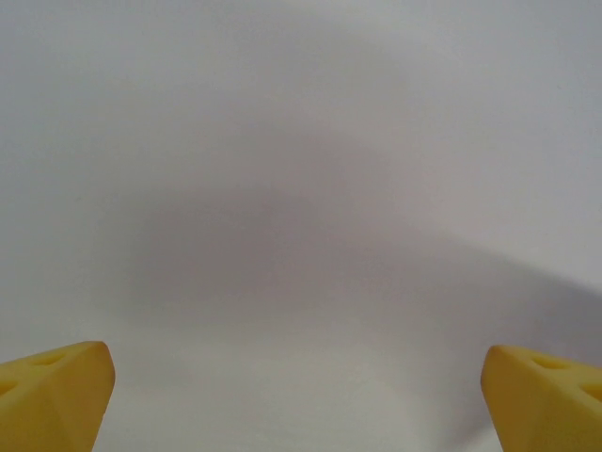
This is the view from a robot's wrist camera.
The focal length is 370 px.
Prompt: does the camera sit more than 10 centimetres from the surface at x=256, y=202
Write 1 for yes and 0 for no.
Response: 1

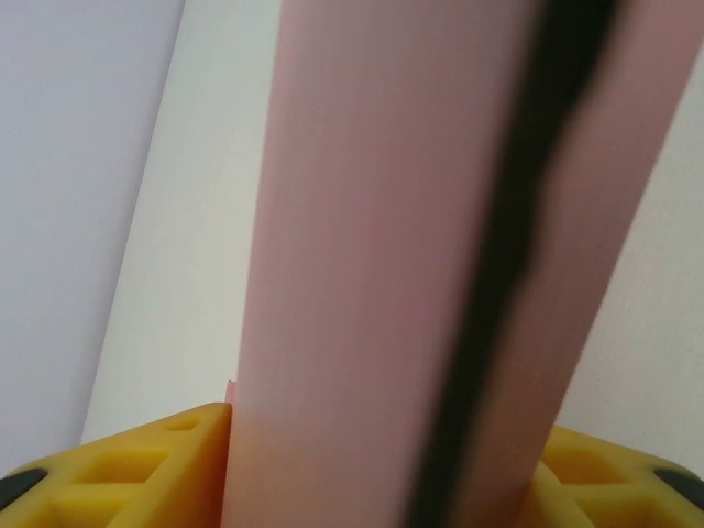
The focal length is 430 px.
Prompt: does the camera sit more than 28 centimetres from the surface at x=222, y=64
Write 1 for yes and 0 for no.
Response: 1

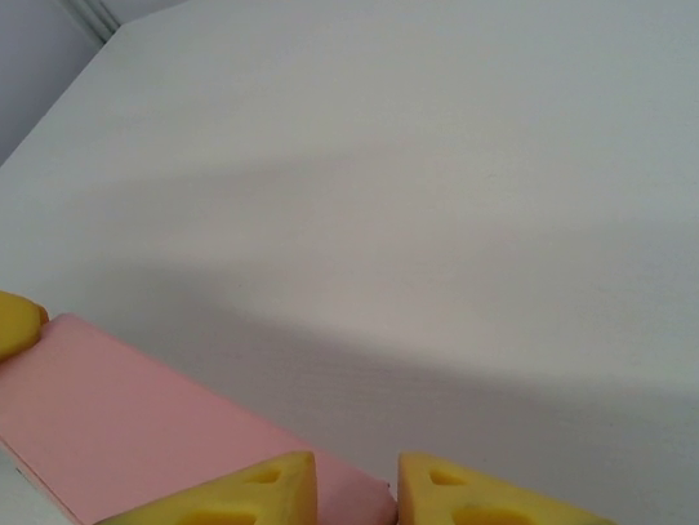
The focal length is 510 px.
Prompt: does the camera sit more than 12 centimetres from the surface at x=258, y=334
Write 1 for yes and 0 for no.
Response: 1

